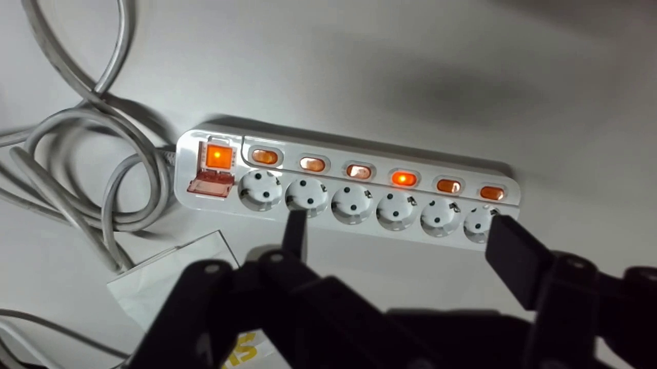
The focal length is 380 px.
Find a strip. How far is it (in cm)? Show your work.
Location: (333, 179)
Opposite edges: (175, 156), (518, 210)
Apparent size = sqrt((518 - 175)^2 + (210 - 156)^2) = 347 px
Actual size: about 31.3 cm
Depth = focal length * actual size / apparent size = 380 * 31.3 / 347 = 34.3 cm
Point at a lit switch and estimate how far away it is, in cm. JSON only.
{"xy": [403, 179], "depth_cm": 34.1}
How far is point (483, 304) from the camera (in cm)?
42.4
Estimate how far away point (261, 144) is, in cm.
32.8
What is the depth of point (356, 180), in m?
0.339
